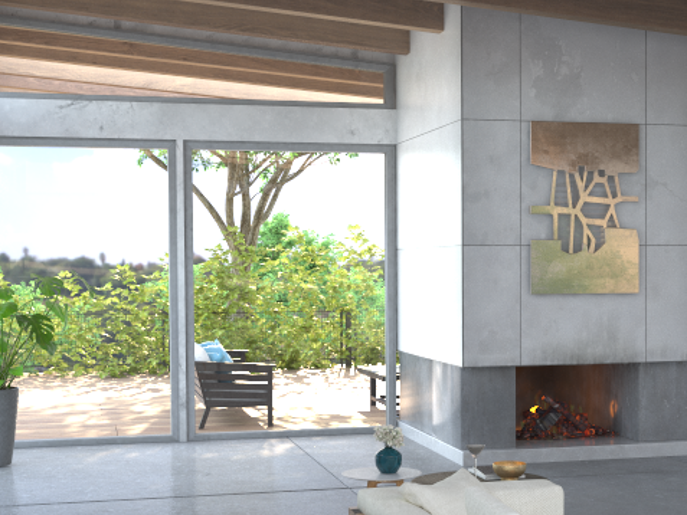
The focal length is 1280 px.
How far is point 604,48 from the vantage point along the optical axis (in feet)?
33.0

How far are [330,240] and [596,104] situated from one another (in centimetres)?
295

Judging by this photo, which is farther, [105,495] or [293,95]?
[293,95]

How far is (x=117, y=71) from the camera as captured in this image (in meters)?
11.4

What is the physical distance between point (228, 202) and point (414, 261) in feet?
5.81

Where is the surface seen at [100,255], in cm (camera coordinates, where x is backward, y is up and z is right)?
(-1139, 1, -212)

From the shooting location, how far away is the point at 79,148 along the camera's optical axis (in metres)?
11.4

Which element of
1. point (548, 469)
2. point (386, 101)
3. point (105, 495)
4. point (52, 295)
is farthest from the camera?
point (386, 101)

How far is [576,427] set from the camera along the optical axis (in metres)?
10.5

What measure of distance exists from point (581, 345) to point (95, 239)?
14.3ft

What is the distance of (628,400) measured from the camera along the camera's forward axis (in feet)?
34.2

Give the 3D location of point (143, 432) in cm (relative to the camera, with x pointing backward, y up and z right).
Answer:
(-1145, -156, -177)

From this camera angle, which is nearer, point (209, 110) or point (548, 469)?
point (548, 469)

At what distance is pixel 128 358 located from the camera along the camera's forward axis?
37.5ft

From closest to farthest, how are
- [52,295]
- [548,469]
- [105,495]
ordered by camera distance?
1. [105,495]
2. [548,469]
3. [52,295]

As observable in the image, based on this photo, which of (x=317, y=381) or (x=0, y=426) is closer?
(x=0, y=426)

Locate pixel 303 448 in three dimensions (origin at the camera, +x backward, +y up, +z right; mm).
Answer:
(-10920, -1634, -343)

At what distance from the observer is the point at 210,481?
366 inches

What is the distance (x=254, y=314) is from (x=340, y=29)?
104 inches

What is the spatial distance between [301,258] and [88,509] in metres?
4.02

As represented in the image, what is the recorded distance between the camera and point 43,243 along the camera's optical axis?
11294 millimetres

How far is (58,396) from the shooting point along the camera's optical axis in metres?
11.3

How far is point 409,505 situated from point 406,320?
6.06 metres
